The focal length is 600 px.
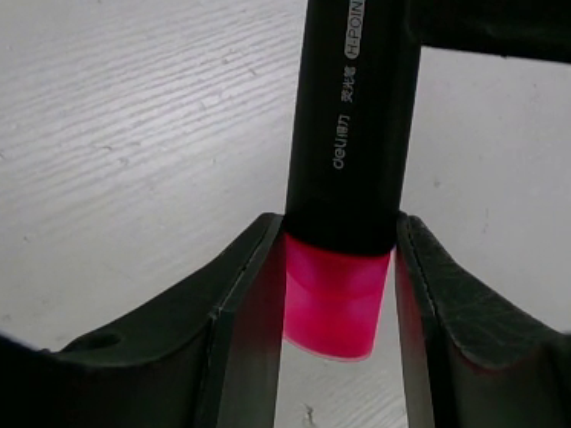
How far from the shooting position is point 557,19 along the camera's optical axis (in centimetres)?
7.6

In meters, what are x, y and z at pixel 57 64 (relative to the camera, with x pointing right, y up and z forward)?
(-0.095, 0.063, 0.258)

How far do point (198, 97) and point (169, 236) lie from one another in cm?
6.4

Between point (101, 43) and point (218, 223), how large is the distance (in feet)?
0.31

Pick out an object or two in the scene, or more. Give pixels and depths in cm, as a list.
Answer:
- black cap (358, 61): 12.0 cm

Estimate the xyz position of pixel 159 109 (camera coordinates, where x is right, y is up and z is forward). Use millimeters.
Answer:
(-54, 46, 268)

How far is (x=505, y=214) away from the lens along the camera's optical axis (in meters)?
0.31

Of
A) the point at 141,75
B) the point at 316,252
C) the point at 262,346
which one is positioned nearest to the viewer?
the point at 262,346

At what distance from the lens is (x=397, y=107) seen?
12.4cm

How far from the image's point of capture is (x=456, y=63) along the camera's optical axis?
321mm

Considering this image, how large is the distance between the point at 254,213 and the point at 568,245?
17.9 centimetres

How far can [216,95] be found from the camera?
0.28 m

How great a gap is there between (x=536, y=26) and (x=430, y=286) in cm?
4.3

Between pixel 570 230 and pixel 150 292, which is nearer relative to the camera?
pixel 150 292

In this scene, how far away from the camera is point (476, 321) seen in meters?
0.08

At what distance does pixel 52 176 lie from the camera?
0.823 ft

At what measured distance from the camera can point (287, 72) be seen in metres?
0.29

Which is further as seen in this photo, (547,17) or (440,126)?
(440,126)
